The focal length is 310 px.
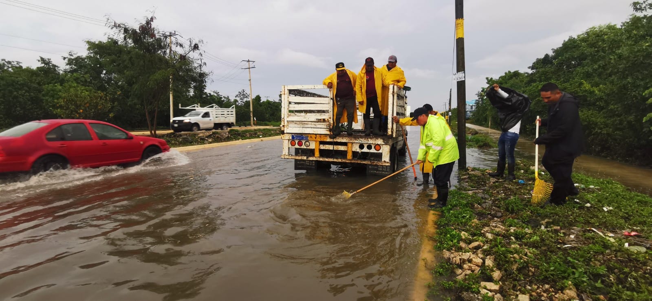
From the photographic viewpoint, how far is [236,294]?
2445 mm

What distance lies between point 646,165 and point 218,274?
11518 millimetres

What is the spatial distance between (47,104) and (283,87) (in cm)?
2316

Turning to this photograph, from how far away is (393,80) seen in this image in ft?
21.6

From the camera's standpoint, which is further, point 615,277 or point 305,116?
point 305,116

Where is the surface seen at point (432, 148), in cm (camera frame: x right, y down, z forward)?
(162, -3, 464)

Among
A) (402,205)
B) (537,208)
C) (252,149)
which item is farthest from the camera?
(252,149)

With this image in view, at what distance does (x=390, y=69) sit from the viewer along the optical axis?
6746 millimetres

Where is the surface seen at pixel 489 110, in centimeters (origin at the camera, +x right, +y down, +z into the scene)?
(2070, -500, 3878)

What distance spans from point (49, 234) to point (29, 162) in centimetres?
326

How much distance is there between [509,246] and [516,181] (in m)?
3.43

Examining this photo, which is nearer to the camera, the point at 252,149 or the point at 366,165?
the point at 366,165

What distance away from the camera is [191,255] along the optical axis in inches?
122

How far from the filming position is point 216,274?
2756mm

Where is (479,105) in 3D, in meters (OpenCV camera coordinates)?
(26.52, -7.84, 53.12)

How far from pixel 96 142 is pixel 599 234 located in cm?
892

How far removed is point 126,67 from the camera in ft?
50.1

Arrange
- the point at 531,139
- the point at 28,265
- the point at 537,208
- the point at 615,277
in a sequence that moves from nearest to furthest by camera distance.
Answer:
the point at 615,277 < the point at 28,265 < the point at 537,208 < the point at 531,139

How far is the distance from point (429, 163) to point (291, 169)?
362 cm

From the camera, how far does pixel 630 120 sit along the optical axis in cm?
830

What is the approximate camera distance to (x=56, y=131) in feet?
20.5

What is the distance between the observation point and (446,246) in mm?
3205

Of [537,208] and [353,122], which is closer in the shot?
[537,208]
